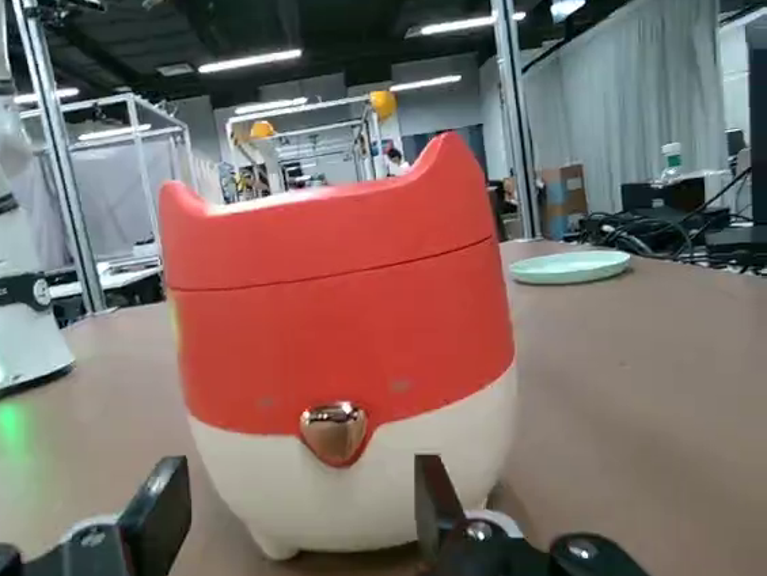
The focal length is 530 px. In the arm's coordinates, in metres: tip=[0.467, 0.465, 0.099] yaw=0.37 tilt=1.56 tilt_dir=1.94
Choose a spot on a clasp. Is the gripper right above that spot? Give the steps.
Clasp: at (333, 432)
Spot straight below the gripper: below the image
Error right in the image ≈ 0.007 m
Error up in the image ≈ 0.046 m
Image right, in the arm's axes = (cos(yaw), sin(yaw)) = (cos(0.37), sin(0.37)) = (0.932, 0.362)
Image up, in the arm's axes = (-sin(yaw), cos(yaw)) = (-0.362, 0.932)
Move = error right × image right + error up × image up = 0.007 × (0.932, 0.362) + 0.046 × (-0.362, 0.932) = (-0.010, 0.045) m
New position = tip + move = (0.467, 0.465) + (-0.010, 0.045) = (0.457, 0.510) m
Distance to move = √((-0.010)² + 0.045²) = 0.046 m
Lined up (within 0.02 m)? 0.046 ≥ 0.02, so no
